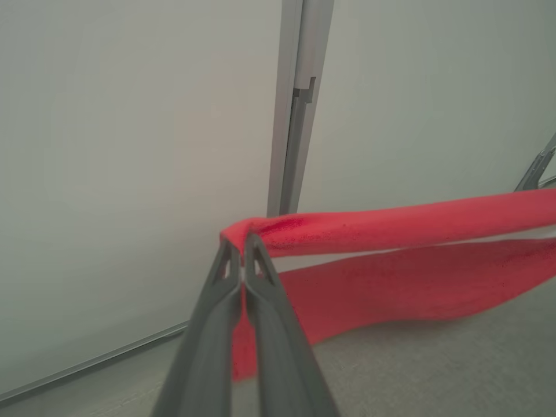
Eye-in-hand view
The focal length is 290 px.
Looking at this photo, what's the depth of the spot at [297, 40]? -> 31.0 centimeters.
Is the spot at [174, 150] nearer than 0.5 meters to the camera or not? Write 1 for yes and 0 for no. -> 1
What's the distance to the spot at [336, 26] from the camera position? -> 33.2 centimeters.
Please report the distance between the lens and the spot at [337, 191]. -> 53.4 centimeters.
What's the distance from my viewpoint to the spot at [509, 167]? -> 88.3 centimeters.
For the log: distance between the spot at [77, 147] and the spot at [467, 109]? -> 66.3 centimeters.
